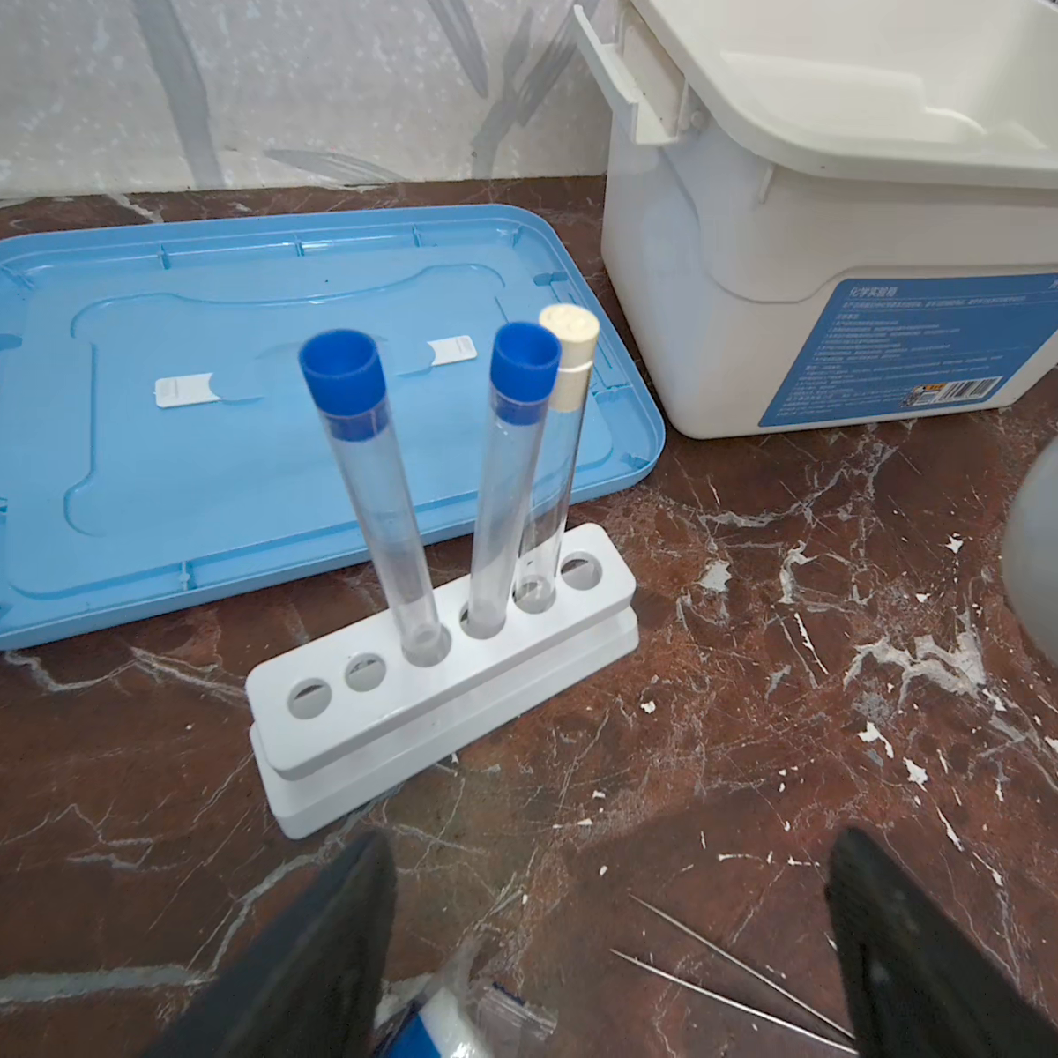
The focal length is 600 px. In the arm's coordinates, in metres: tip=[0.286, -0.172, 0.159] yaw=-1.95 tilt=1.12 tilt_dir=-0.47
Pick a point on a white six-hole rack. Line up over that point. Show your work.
White six-hole rack: at (444, 676)
Where the gripper would land: (529, 949)
Error right in the picture ≈ -0.040 m
Error up in the picture ≈ 0.072 m
Picture right, in the arm's axes = (cos(yaw), sin(yaw)) = (cos(-1.95), sin(-1.95)) = (-0.370, -0.929)
Picture up, in the arm's axes = (-sin(yaw), cos(yaw)) = (0.929, -0.370)
Move = error right × picture right + error up × picture up = -0.040 × (-0.370, -0.929) + 0.072 × (0.929, -0.370) = (0.082, 0.011) m
Target = tip + move = (0.286, -0.172) + (0.082, 0.011) = (0.368, -0.161) m
Distance to move = √(0.082² + 0.011²) = 0.083 m
Lined up already (within 0.02 m)? 0.083 ≥ 0.02, so no
